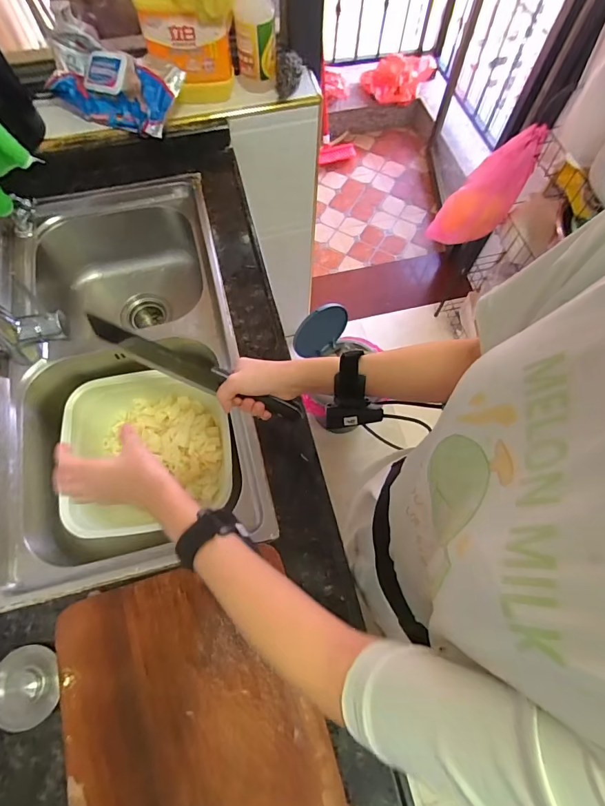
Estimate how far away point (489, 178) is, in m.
1.071
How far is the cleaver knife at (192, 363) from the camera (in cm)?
55.2
